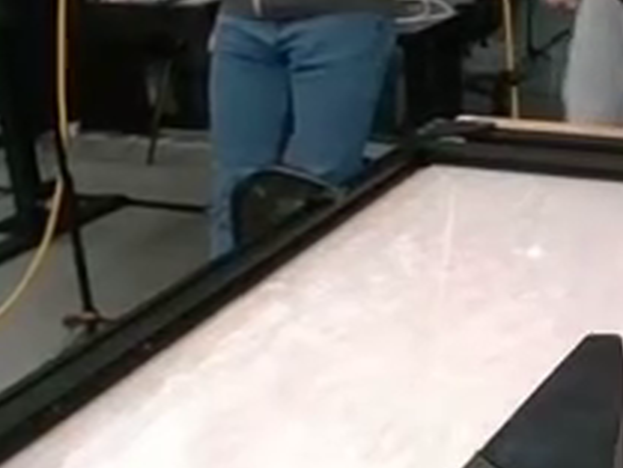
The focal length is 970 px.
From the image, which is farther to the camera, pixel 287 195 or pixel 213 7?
pixel 213 7

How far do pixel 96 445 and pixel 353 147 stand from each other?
4.925 feet

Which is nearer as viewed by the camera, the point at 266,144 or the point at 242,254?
the point at 242,254

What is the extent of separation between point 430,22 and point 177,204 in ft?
4.688

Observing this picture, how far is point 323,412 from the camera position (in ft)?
1.531

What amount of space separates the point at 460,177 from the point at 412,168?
4.5 centimetres

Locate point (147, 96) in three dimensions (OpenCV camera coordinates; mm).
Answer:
(-610, -540, 4035)

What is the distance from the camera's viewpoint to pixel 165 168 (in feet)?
12.287

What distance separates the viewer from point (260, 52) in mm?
1930

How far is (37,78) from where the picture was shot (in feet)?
9.619

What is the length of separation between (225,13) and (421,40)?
42.3 cm

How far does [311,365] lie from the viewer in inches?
20.14

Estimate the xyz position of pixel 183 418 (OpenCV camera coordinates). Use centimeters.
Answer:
(-5.5, 8.5, 47.6)

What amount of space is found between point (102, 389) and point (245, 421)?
0.266 feet

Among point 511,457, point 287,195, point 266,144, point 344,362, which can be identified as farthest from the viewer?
point 266,144

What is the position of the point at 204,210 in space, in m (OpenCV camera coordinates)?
(-0.322, -0.079, 3.287)

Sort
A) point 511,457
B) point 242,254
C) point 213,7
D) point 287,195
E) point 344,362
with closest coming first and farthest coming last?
point 511,457 → point 344,362 → point 242,254 → point 287,195 → point 213,7

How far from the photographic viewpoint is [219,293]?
585mm

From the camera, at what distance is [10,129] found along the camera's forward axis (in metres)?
3.009

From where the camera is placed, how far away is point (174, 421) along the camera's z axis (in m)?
0.474

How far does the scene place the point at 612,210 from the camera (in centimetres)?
68.2

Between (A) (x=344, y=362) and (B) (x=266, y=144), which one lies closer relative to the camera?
(A) (x=344, y=362)

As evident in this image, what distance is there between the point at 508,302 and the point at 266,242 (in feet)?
0.548
